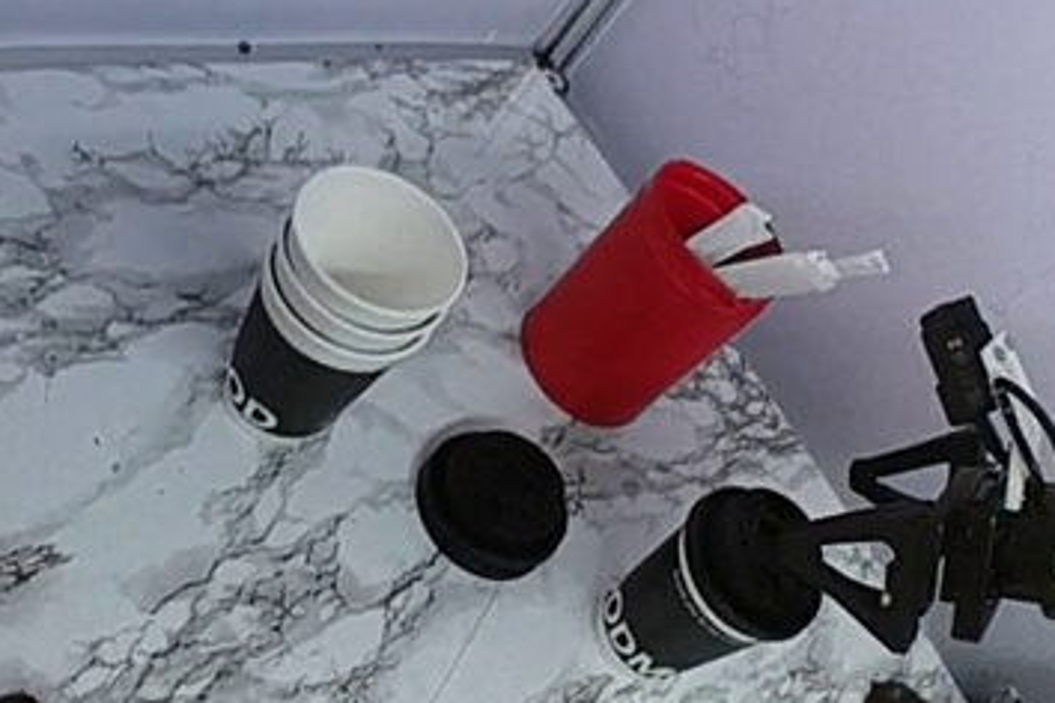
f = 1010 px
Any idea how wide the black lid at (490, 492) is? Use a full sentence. Width-wise, the black lid at (490, 492) comes in at 0.084 m.
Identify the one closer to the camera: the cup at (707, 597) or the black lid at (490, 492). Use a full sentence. Between the cup at (707, 597) and the black lid at (490, 492), the one that comes first in depth is the cup.
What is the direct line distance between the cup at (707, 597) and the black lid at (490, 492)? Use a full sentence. The distance separating the cup at (707, 597) and the black lid at (490, 492) is roughly 0.137 m.
